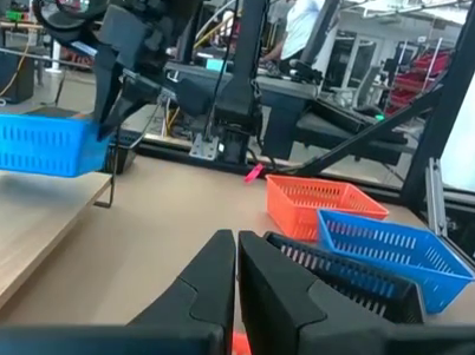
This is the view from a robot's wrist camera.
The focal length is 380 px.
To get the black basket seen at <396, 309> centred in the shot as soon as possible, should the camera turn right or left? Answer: right
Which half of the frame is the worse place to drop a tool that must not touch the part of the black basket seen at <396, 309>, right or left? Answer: right
